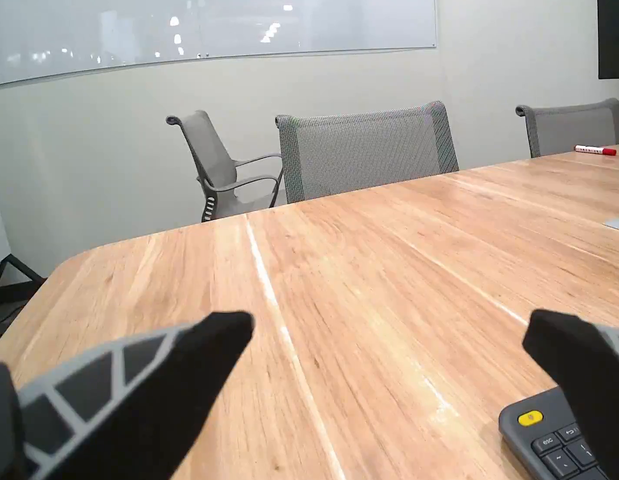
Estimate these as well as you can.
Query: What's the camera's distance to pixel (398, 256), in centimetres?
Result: Its depth is about 54.4 cm.
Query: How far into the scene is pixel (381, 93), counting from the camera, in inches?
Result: Around 104.8 in.
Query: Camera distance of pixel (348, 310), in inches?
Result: That's 17.1 in.
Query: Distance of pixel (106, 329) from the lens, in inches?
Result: That's 18.6 in.
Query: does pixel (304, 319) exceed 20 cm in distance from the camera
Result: yes
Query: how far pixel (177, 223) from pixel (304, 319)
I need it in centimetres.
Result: ~238.4 cm
